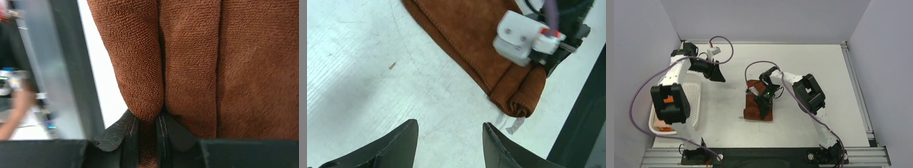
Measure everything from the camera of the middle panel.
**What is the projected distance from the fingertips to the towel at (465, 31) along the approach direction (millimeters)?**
About 200 mm along the axis.

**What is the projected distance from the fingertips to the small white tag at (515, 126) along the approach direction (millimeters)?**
About 130 mm along the axis.

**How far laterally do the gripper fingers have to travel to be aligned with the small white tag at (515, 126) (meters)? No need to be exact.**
About 0.11 m to the right.

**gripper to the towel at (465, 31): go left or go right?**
Right!

